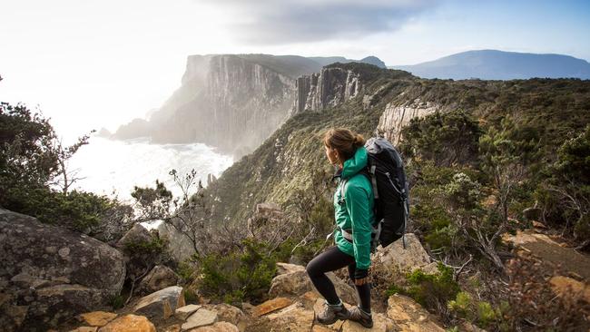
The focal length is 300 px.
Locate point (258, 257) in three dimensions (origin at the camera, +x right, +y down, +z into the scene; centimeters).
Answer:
(-64, 159, 530)

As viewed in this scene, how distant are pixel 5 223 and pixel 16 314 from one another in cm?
126

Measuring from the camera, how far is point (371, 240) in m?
2.93

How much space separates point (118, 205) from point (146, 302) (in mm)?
3970

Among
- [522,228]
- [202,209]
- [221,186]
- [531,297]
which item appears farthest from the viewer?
[221,186]

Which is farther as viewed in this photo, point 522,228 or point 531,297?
point 522,228

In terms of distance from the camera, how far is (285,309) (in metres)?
4.05

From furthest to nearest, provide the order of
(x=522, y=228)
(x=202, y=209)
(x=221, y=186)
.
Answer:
(x=221, y=186) → (x=202, y=209) → (x=522, y=228)

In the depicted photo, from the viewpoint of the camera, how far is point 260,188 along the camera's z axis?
201ft

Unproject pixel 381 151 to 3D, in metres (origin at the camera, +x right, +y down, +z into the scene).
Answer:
(0.80, -0.13, 2.79)

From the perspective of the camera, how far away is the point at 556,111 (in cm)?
2225

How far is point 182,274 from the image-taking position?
18.9 feet

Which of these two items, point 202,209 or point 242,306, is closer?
point 242,306

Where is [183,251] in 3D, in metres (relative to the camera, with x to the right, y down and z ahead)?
(-9.64, 7.44, 26.28)

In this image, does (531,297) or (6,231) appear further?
(6,231)

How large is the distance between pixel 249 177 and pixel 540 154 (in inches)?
2436

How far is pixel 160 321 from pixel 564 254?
855cm

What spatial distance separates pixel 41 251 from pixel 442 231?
738 cm

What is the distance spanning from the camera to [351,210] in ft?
8.74

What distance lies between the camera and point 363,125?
50.9m

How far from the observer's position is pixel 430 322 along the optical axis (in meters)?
3.77

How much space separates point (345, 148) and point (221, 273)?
3.30m

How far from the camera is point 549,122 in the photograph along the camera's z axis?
19234 millimetres
